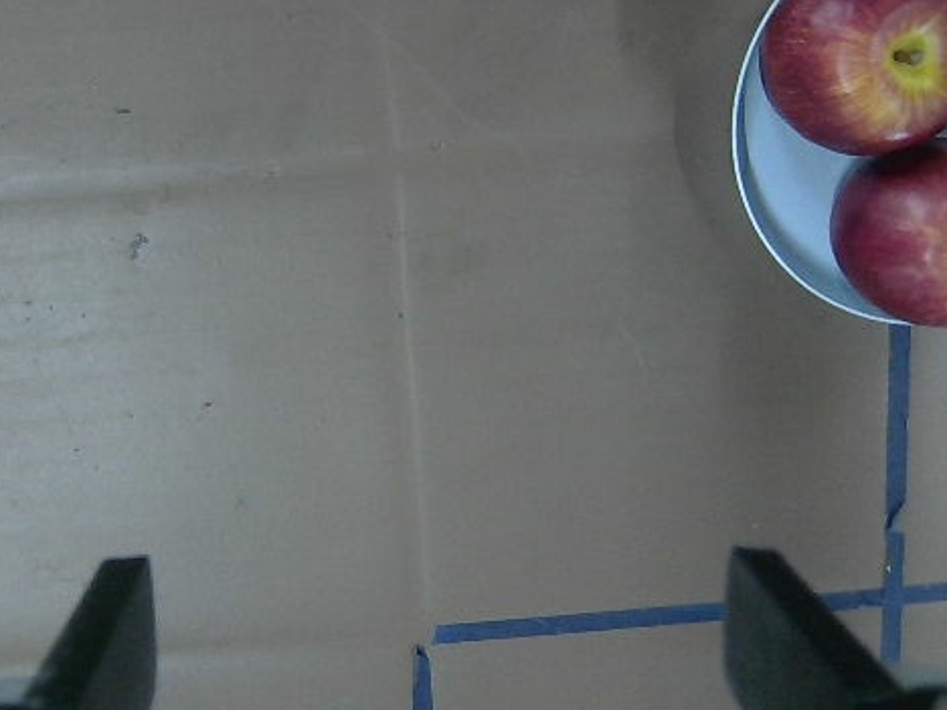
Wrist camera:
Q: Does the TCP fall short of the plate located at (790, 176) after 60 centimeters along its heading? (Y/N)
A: N.
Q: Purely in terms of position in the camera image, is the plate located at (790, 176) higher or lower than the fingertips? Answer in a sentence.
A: In the camera image, the plate located at (790, 176) appears higher than the fingertips.
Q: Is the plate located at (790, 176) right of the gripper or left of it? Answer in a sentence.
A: To line up with the plate located at (790, 176), the gripper must shift right.
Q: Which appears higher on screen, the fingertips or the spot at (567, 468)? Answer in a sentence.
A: The spot at (567, 468) is higher in the 2D image.
